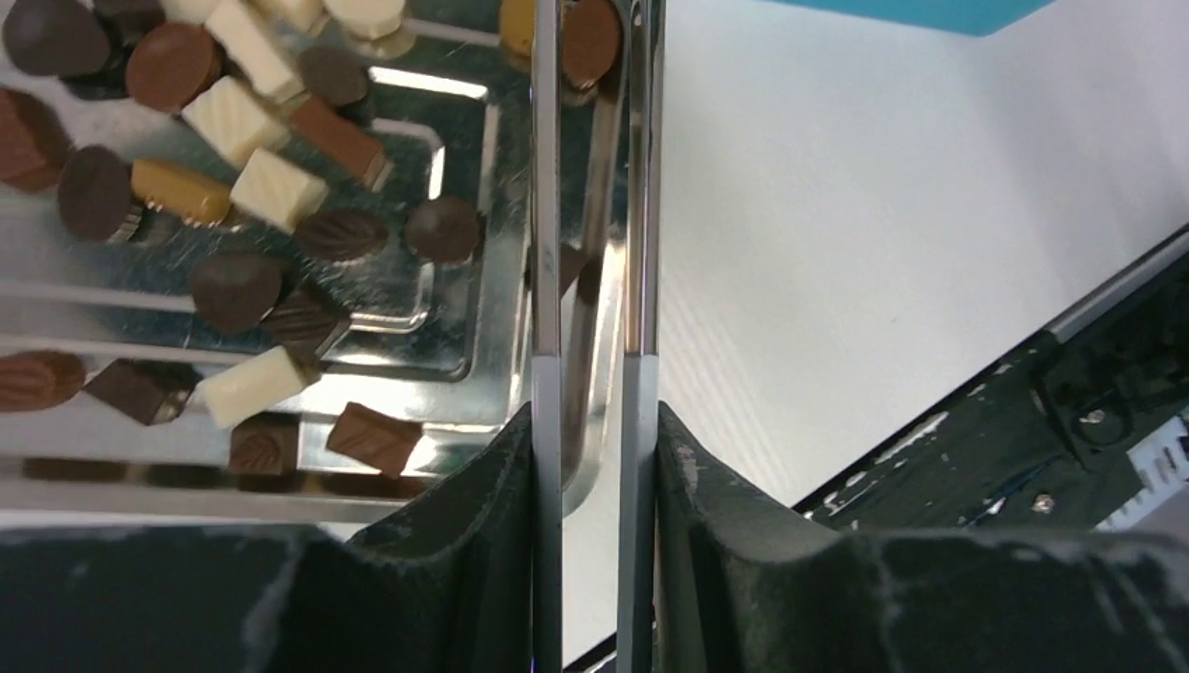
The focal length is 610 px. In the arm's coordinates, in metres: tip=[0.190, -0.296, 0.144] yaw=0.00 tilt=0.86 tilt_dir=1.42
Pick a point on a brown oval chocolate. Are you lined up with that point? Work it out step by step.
Brown oval chocolate: pixel (175, 66)
Where the gripper would land if it went straight down: (549, 369)
Error right in the image ≈ -0.144 m
Error up in the image ≈ 0.120 m
Image right, in the arm's axes = (cos(yaw), sin(yaw)) = (cos(0.00), sin(0.00)) = (1.000, 0.000)
Image up, in the arm's axes = (-sin(yaw), cos(yaw)) = (0.000, 1.000)
Move = error right × image right + error up × image up = -0.144 × (1.000, 0.000) + 0.120 × (0.000, 1.000) = (-0.144, 0.120) m
New position = tip + move = (0.190, -0.296) + (-0.144, 0.120) = (0.046, -0.176) m
Distance to move = √((-0.144)² + 0.120²) = 0.187 m
Lined up (within 0.02 m)? 0.187 ≥ 0.02, so no
